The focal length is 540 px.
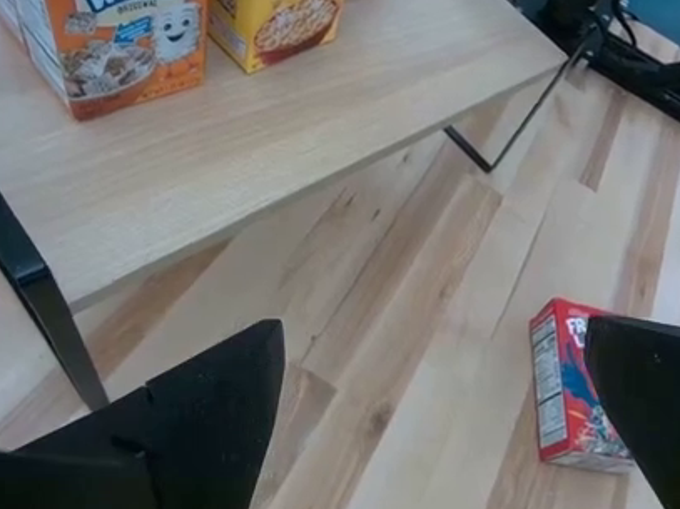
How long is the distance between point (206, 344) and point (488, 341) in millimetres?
224

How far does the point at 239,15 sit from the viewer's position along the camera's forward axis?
0.968ft

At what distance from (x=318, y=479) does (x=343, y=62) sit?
0.273 m

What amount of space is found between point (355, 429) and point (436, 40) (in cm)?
28.5

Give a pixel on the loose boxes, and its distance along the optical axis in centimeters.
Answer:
(573,386), 39.1 centimeters

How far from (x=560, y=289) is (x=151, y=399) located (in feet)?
1.554

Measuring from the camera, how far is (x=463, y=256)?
1.581ft

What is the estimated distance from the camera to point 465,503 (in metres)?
0.372

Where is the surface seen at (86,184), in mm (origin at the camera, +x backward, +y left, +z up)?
(-263, 118, 33)

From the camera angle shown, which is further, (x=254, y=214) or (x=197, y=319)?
(x=197, y=319)

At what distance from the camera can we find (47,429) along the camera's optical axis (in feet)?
1.123

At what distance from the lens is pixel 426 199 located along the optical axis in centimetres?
50.5

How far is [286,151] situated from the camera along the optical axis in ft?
0.987

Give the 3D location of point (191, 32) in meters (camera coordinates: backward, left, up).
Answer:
(-0.276, 0.074, 0.111)

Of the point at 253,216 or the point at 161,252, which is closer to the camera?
the point at 161,252

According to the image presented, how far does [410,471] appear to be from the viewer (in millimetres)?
376

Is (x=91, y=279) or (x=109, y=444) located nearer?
(x=109, y=444)

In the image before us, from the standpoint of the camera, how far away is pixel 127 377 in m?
0.368
